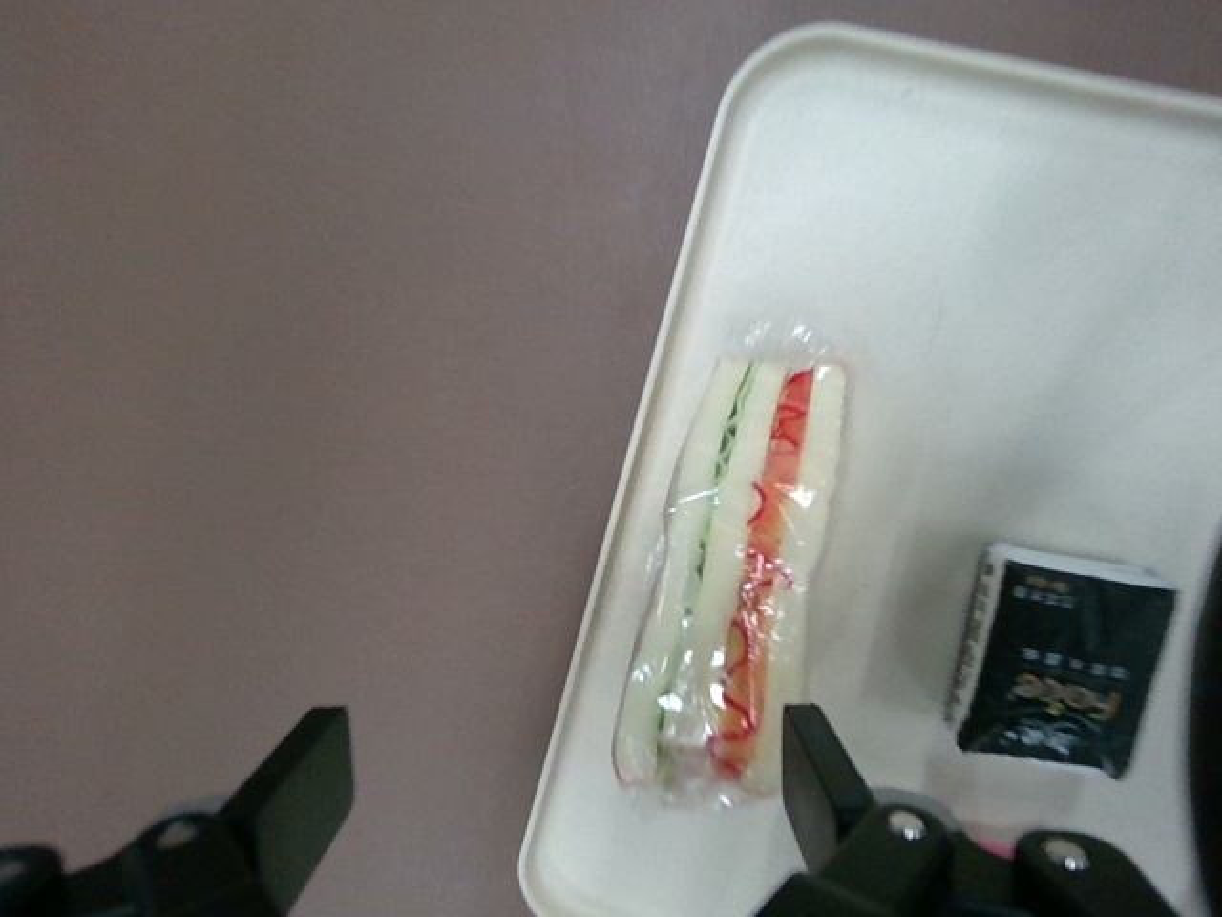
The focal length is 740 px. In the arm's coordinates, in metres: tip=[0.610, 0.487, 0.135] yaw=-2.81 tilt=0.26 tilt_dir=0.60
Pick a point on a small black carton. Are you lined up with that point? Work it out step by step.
Small black carton: pixel (1060, 660)
Spot straight below the gripper: (653, 579)
Error right in the picture ≈ 0.130 m
Error up in the picture ≈ -0.034 m
Picture right, in the arm's axes = (cos(yaw), sin(yaw)) = (cos(-2.81), sin(-2.81)) = (-0.946, -0.326)
Picture up, in the arm's axes = (-sin(yaw), cos(yaw)) = (0.326, -0.946)
Move = error right × picture right + error up × picture up = 0.130 × (-0.946, -0.326) + (-0.034) × (0.326, -0.946) = (-0.134, -0.010) m
Goal = tip + move = (0.610, 0.487) + (-0.134, -0.010) = (0.476, 0.477) m
Distance to move = √((-0.134)² + (-0.010)²) = 0.134 m
Lined up (within 0.02 m)? 0.134 ≥ 0.02, so no
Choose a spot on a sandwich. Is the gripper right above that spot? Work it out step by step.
Sandwich: pixel (736, 574)
Spot straight below the gripper: (653, 579)
Error right in the picture ≈ 0.026 m
Error up in the picture ≈ 0.005 m
Picture right, in the arm's axes = (cos(yaw), sin(yaw)) = (cos(-2.81), sin(-2.81)) = (-0.946, -0.326)
Picture up, in the arm's axes = (-sin(yaw), cos(yaw)) = (0.326, -0.946)
Move = error right × picture right + error up × picture up = 0.026 × (-0.946, -0.326) + 0.005 × (0.326, -0.946) = (-0.023, -0.013) m
Goal = tip + move = (0.610, 0.487) + (-0.023, -0.013) = (0.587, 0.474) m
Distance to move = √((-0.023)² + (-0.013)²) = 0.026 m
Lined up (within 0.02 m)? 0.026 ≥ 0.02, so no
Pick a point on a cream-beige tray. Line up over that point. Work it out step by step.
Cream-beige tray: pixel (896, 230)
Spot straight below the gripper: (653, 579)
Error right in the picture ≈ 0.073 m
Error up in the picture ≈ 0.109 m
Picture right, in the arm's axes = (cos(yaw), sin(yaw)) = (cos(-2.81), sin(-2.81)) = (-0.946, -0.326)
Picture up, in the arm's axes = (-sin(yaw), cos(yaw)) = (0.326, -0.946)
Move = error right × picture right + error up × picture up = 0.073 × (-0.946, -0.326) + 0.109 × (0.326, -0.946) = (-0.034, -0.127) m
Goal = tip + move = (0.610, 0.487) + (-0.034, -0.127) = (0.576, 0.360) m
Distance to move = √((-0.034)² + (-0.127)²) = 0.131 m
Lined up to begin with (within 0.02 m)? 0.131 ≥ 0.02, so no
